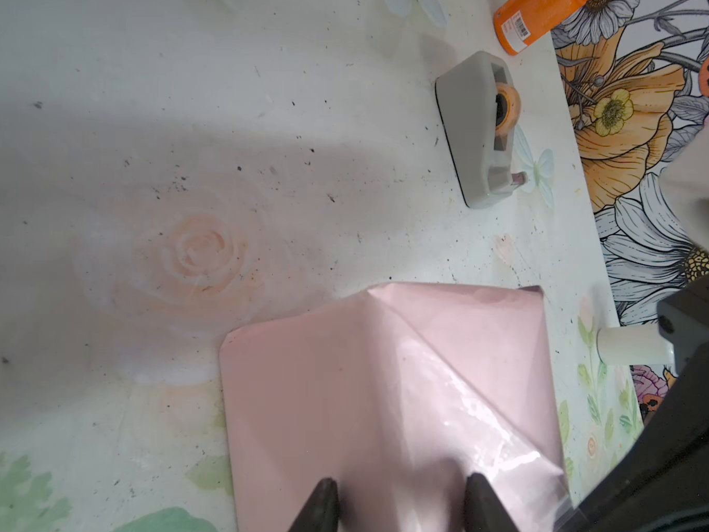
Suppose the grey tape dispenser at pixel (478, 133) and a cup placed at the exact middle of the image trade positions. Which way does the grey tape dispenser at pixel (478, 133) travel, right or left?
left

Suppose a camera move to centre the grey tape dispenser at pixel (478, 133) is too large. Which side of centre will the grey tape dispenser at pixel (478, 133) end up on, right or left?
left

